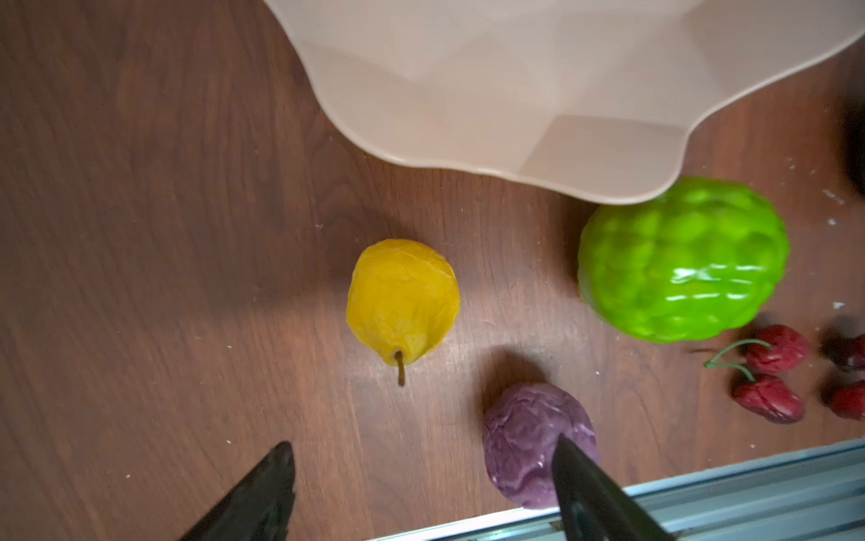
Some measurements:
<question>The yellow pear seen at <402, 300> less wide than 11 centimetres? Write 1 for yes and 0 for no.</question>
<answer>1</answer>
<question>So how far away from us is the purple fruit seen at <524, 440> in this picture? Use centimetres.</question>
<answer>15.0 centimetres.</answer>
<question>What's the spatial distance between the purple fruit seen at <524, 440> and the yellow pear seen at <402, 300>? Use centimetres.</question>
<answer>9.4 centimetres.</answer>
